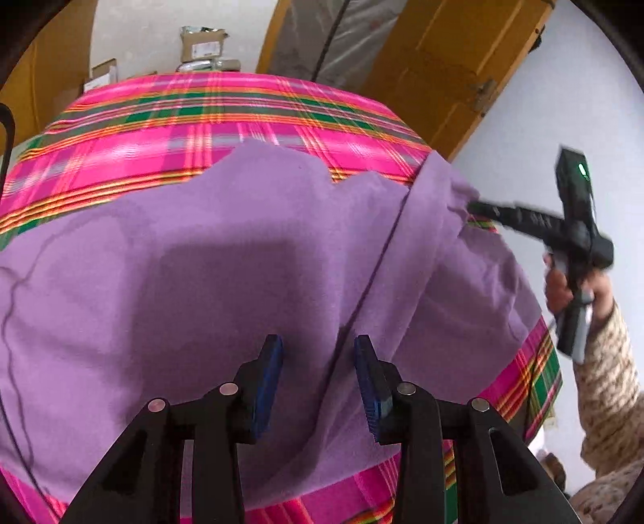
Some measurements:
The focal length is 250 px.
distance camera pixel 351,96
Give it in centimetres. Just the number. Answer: 48.6
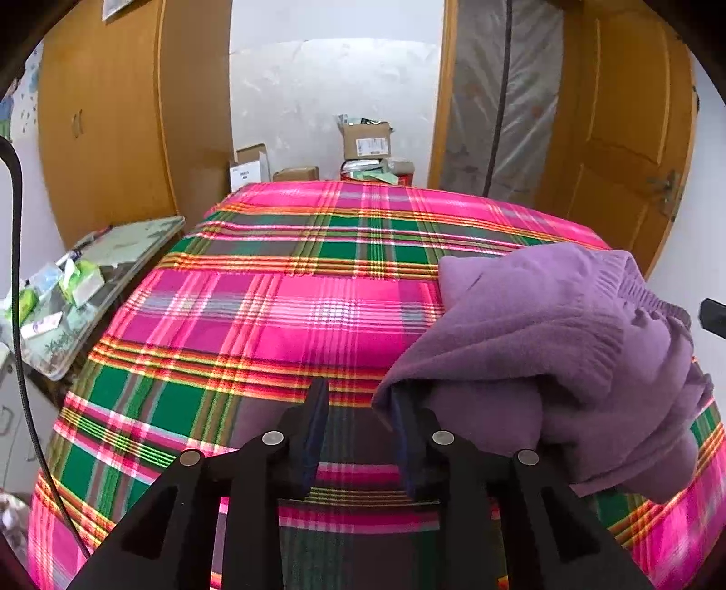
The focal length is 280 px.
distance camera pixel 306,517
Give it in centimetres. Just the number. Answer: 11.3
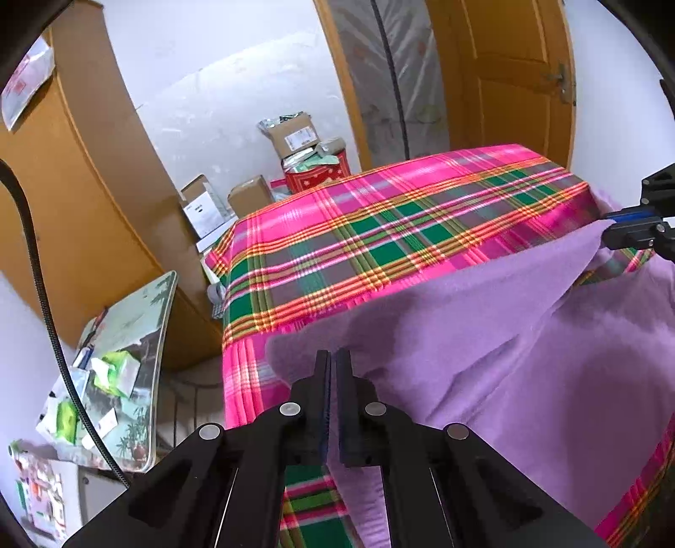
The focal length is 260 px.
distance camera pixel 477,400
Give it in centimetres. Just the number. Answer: 17.1
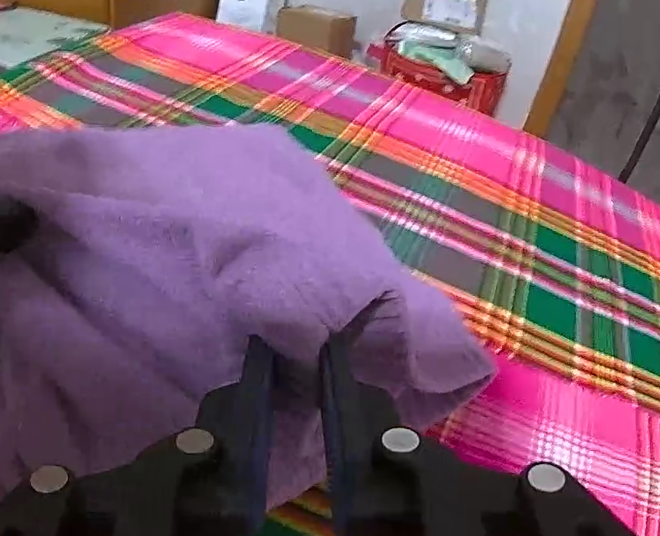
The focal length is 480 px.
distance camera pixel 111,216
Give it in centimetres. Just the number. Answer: 12.5
